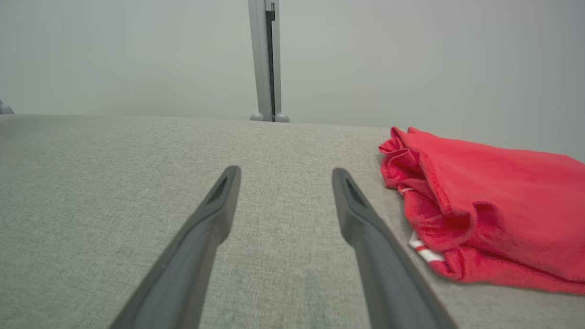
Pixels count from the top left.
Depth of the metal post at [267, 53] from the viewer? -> It's roughly 22.1 inches from the lens.
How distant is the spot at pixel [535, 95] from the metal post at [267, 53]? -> The distance is about 24.7 inches.
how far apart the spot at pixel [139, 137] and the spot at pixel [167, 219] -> Roughly 6.9 inches in a straight line.
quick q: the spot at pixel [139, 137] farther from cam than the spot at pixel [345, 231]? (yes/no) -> Yes.
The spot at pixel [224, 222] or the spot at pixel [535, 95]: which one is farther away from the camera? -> The spot at pixel [535, 95].
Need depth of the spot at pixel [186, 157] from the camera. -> About 10.3 inches from the camera.
